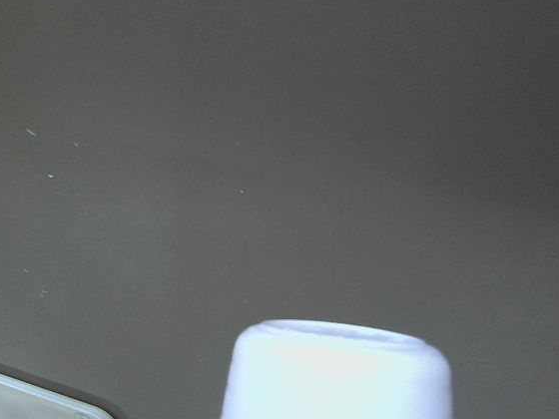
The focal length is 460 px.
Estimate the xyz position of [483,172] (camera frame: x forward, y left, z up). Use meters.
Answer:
(0.279, -0.123, 0.023)

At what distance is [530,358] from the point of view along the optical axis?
335 millimetres

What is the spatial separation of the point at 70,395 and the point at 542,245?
1.614ft

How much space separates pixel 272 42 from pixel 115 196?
0.570ft

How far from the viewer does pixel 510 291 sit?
0.313 metres

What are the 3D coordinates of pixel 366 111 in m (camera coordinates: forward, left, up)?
(0.279, -0.052, 0.059)

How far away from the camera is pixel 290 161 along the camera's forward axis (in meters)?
0.308

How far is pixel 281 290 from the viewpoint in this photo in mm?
364

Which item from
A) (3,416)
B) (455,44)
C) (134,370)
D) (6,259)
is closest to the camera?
(455,44)

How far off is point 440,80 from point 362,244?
0.121 metres

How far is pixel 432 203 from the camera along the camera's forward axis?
297 mm

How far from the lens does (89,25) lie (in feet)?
0.973

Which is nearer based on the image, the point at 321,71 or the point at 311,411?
the point at 311,411

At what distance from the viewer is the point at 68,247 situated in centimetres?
40.0

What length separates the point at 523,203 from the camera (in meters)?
0.282

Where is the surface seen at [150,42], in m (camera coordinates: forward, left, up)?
(0.292, 0.081, 0.105)

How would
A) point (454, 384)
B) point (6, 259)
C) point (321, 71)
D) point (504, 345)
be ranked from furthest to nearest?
point (6, 259) > point (454, 384) > point (504, 345) > point (321, 71)

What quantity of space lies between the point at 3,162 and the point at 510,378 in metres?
0.429

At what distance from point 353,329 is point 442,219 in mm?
217

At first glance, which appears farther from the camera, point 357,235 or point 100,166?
point 100,166

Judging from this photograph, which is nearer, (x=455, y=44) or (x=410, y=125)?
(x=455, y=44)

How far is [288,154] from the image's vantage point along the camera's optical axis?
0.305 metres

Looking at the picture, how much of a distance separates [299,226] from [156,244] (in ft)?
0.401
